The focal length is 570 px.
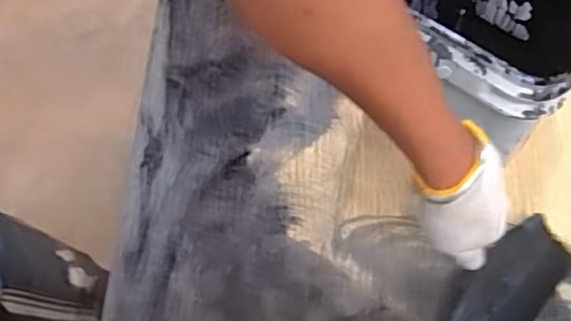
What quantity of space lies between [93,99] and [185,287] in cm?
109.8

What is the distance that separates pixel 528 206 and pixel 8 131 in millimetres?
1377

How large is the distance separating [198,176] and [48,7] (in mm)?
1187

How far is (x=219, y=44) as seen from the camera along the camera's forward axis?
2.466 ft

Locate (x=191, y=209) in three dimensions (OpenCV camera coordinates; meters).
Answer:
(-0.102, 0.056, 0.651)

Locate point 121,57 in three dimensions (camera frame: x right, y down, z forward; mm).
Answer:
(-417, -262, 1603)

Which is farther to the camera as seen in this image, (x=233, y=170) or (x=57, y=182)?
(x=57, y=182)

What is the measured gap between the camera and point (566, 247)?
576 mm

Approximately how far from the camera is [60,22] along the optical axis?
1644 millimetres

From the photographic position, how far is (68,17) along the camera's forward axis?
1651mm

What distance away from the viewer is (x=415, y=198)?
0.631 metres

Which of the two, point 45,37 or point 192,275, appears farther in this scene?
point 45,37

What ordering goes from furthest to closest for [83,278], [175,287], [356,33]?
[83,278]
[175,287]
[356,33]

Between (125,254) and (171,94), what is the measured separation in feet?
0.669

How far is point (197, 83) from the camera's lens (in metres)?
0.732

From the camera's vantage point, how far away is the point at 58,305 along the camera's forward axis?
643mm

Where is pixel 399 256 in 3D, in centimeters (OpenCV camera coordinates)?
(12.5, 10.5, 60.6)

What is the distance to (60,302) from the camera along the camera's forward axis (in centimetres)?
64.7

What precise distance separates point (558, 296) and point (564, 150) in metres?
0.183

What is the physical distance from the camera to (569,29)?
62.9 cm

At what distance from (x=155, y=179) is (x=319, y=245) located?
0.204 meters

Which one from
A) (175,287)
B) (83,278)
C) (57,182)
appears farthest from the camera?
(57,182)

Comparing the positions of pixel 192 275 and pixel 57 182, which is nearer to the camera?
pixel 192 275
